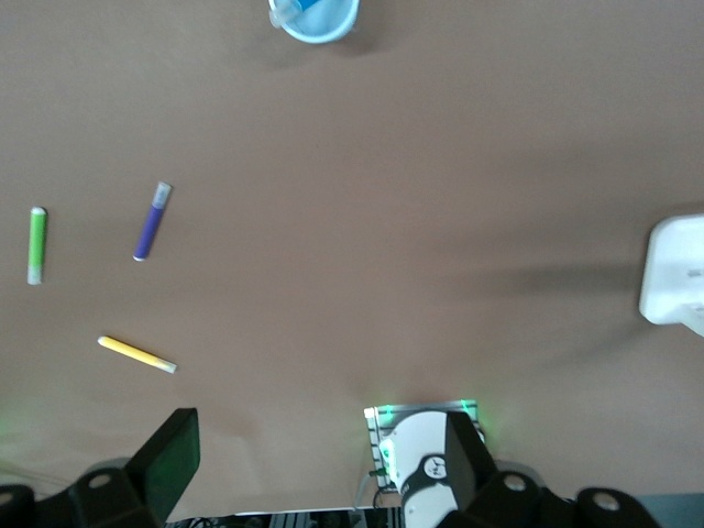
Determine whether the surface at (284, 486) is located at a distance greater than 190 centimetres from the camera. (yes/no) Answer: no
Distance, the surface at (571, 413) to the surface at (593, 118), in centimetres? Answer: 49.6 centimetres
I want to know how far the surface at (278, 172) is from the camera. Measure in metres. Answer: 0.587 metres
